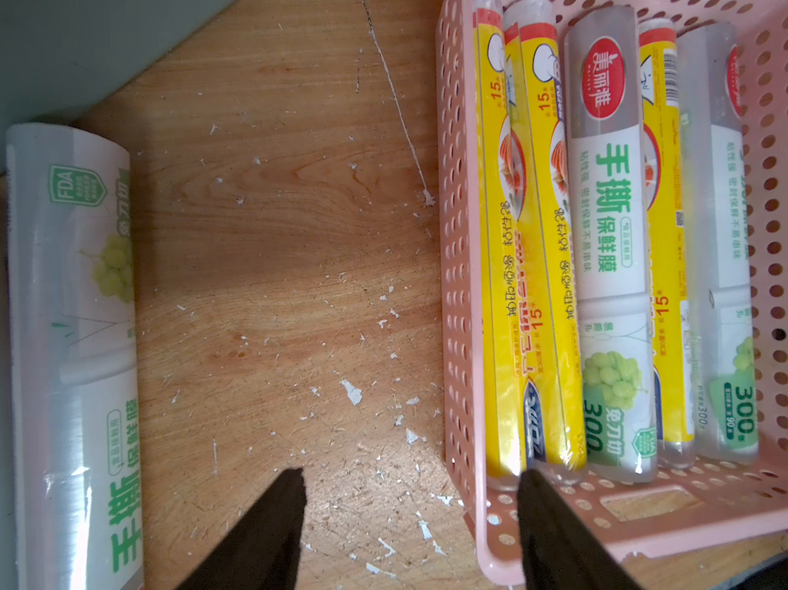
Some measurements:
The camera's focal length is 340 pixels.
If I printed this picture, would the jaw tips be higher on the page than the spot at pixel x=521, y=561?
Yes.

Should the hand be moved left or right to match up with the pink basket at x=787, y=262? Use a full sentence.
Aligning the TCP with the pink basket at x=787, y=262 requires a shift to the right.

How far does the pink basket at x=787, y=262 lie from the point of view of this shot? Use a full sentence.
The pink basket at x=787, y=262 is at a depth of 240 mm.

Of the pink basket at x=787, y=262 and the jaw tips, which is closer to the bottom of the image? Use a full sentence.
The jaw tips are nearer the bottom of the image than the pink basket at x=787, y=262.

